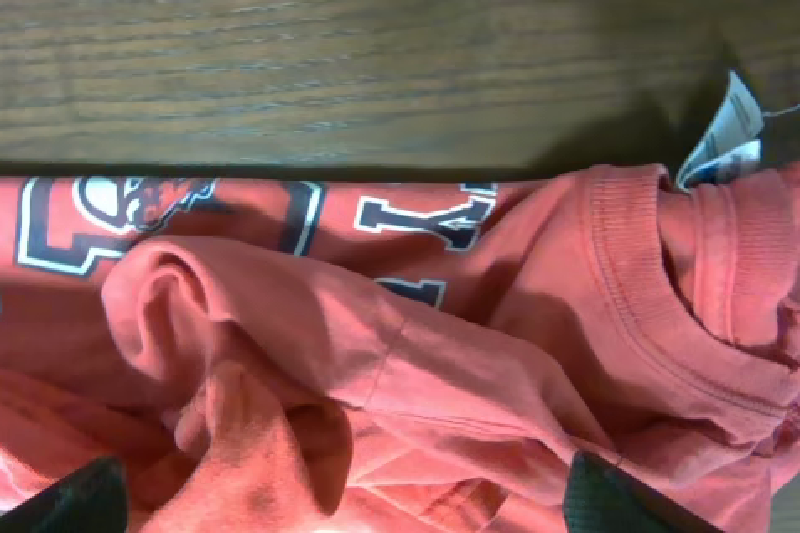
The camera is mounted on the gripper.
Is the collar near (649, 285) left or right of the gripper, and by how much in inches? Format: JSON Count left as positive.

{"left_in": -3.7}

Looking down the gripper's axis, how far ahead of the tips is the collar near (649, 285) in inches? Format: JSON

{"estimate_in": 3.2}

